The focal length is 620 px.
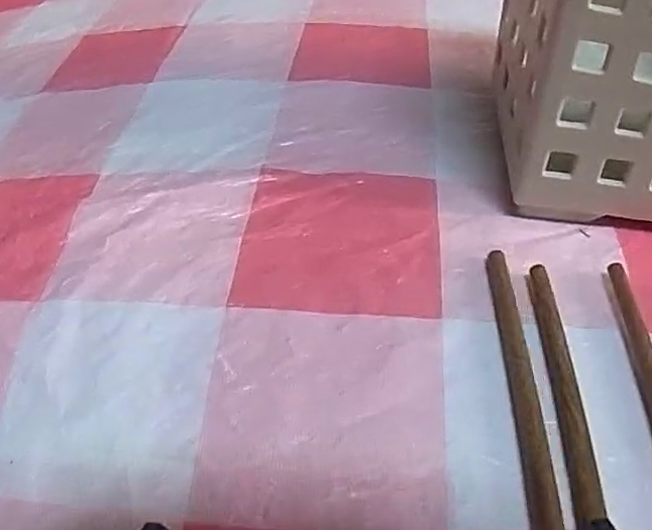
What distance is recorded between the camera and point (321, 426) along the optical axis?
0.449 feet

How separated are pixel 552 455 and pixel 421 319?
0.05m

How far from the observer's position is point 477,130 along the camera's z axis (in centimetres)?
21.5

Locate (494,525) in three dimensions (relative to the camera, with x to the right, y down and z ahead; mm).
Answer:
(35, 54, 119)

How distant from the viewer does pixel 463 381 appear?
0.14 metres

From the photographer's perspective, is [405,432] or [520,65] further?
[520,65]

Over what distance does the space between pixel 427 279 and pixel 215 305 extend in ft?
0.19

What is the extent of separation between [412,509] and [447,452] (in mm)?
16

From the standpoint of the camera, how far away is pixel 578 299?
161 mm

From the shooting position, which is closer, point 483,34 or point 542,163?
point 542,163

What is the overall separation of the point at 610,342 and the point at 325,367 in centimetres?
7.5

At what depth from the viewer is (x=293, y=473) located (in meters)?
0.13

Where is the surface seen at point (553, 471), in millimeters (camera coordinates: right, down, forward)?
(51, 45, 126)

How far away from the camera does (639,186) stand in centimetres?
16.6

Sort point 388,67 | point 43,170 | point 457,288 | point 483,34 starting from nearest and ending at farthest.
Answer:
1. point 457,288
2. point 43,170
3. point 388,67
4. point 483,34

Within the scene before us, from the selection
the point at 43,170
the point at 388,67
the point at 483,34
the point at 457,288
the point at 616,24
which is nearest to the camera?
the point at 616,24

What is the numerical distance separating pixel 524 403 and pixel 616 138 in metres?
0.08

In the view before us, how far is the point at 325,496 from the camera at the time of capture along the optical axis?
0.13 metres

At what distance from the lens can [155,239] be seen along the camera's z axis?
180mm

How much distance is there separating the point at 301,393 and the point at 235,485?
27 mm

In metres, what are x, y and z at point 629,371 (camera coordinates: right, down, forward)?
(0.077, 0.025, 0.145)

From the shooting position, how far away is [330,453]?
0.13 m
